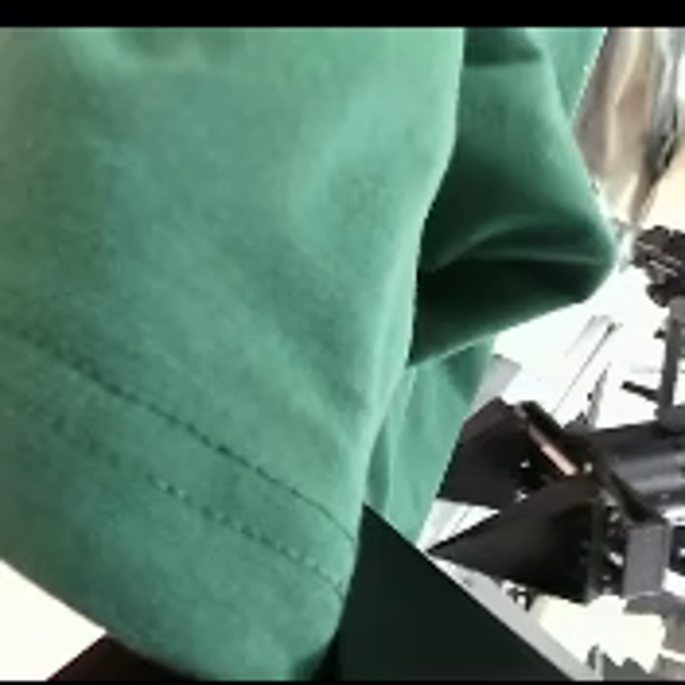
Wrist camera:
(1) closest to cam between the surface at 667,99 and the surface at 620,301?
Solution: the surface at 667,99
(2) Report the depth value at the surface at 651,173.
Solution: 0.811 metres
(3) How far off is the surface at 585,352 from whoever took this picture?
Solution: 0.831 metres
